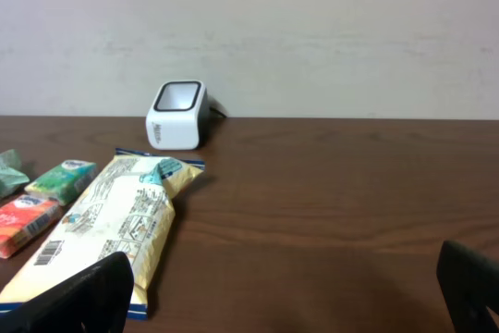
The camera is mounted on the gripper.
> Euclidean distance, fingertips → the printed barcode @ (x=50, y=250) (mm)? A rough figure will do. Write numbers in words.
two hundred eighty-seven millimetres
